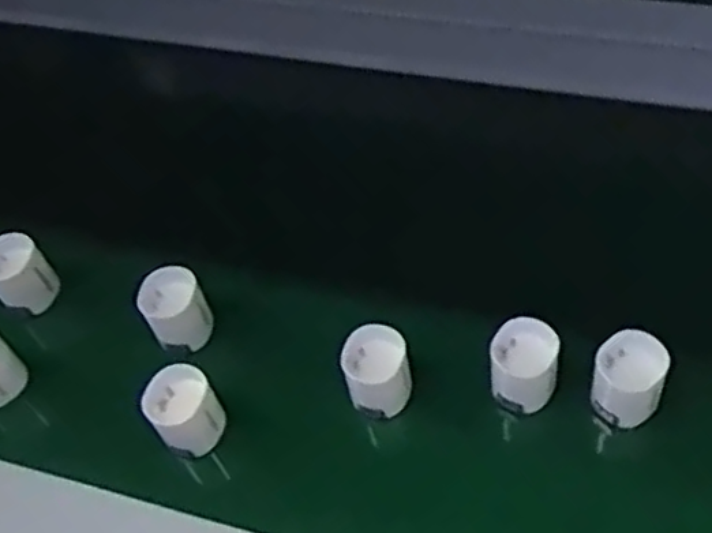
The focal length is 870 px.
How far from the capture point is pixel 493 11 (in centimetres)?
56.2

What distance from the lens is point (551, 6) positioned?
0.558 m

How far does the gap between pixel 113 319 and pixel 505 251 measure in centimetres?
28.2

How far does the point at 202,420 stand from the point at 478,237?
275mm

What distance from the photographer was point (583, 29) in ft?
1.820

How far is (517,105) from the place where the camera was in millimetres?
572

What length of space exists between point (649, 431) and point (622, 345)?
5.5 cm

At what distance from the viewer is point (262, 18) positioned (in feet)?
1.904

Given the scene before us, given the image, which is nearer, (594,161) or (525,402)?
(525,402)

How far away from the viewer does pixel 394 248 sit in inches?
23.59

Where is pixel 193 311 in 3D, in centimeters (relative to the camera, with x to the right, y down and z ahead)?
(-8.1, 2.2, 43.6)

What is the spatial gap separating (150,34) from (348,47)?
0.464ft

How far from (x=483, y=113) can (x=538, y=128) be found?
0.125ft

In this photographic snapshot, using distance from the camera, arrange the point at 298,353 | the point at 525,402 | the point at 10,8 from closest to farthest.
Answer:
the point at 525,402
the point at 298,353
the point at 10,8

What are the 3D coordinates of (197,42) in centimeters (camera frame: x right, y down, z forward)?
(-10.8, -15.2, 59.1)

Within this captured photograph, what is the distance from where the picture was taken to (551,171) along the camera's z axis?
0.595 meters

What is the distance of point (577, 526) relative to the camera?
0.417 m

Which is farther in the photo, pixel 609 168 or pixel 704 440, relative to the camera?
pixel 609 168

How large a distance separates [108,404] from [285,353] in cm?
9.6

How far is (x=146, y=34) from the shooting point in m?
0.602

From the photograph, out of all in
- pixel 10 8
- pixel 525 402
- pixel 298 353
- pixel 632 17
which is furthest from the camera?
pixel 10 8

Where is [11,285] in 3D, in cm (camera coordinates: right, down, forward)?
(-17.7, 1.0, 45.4)

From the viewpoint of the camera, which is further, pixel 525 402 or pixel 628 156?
pixel 628 156
